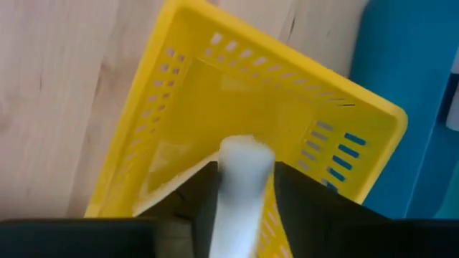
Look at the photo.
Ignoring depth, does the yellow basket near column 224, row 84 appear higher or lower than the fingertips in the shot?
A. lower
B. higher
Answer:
B.
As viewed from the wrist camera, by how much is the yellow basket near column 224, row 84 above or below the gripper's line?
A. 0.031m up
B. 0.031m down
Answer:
A.
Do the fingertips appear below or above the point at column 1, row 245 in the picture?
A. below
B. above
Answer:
B.
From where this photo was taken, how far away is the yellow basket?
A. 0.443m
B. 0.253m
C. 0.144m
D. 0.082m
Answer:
C.
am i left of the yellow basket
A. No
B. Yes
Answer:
A.
